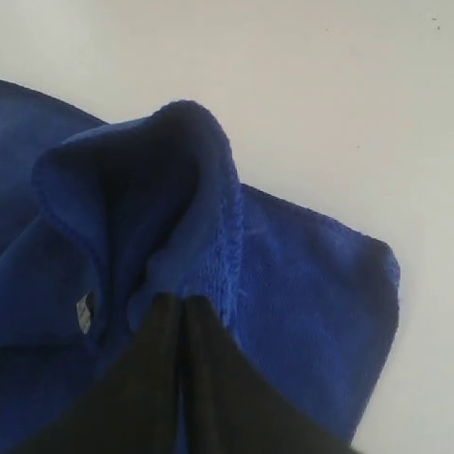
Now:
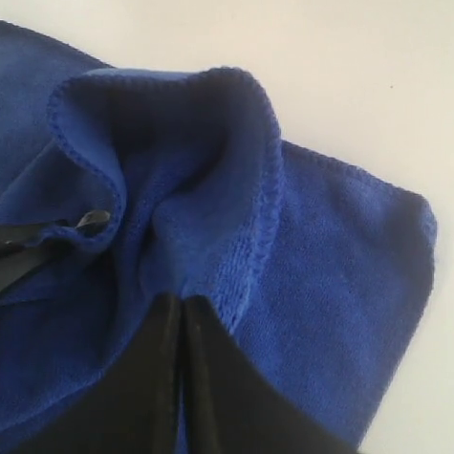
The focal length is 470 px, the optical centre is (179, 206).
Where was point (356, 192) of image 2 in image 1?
[329, 239]
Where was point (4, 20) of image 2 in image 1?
[15, 83]
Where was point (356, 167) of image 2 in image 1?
[329, 218]
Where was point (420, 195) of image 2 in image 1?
[385, 243]
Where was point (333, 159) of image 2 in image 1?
[308, 209]
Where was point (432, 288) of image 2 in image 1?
[398, 325]
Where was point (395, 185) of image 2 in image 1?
[363, 234]
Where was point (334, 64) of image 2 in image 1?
[308, 127]
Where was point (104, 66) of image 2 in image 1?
[105, 125]
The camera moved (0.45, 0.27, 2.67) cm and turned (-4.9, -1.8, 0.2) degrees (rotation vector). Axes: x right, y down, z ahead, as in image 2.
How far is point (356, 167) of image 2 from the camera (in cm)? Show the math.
Same point in image 1: (329, 218)
Lens distortion: small
Without the rotation = (329, 218) rotated by (4.9, 1.8, -0.2) degrees = (346, 177)
Disparity in x = 346 - 356 = -10 px
Pixels from centre = 346 - 179 = 167 px
Depth = (focal length × move right - pixels from centre × move ahead) / disparity = (470 × 0.45 - 167 × 2.67) / (-10) = (211.5 - 445.89) / (-10) = -234.39 / (-10) = 23.4 cm
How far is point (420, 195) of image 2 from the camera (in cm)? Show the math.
Same point in image 1: (385, 243)
Lens distortion: small
Without the rotation = (385, 243) rotated by (4.9, 1.8, -0.2) degrees = (402, 202)
Disparity in x = 402 - 420 = -18 px
Pixels from centre = 402 - 179 = 223 px
Depth = (focal length × move right - pixels from centre × move ahead) / disparity = (470 × 0.45 - 223 × 2.67) / (-18) = (211.5 - 595.41) / (-18) = -383.91 / (-18) = 21.3 cm
